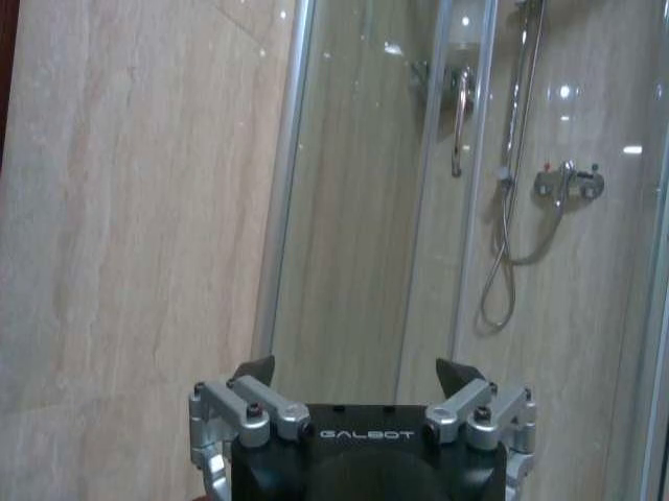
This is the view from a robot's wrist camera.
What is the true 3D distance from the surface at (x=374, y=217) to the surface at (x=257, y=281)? 31.8 centimetres
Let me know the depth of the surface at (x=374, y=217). 72.9 centimetres
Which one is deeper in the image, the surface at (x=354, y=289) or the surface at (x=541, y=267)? the surface at (x=541, y=267)
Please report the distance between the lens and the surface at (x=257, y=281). 84.8 centimetres
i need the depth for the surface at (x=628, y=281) 110.1 centimetres
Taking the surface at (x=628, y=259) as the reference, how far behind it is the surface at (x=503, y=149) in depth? 23.6 centimetres
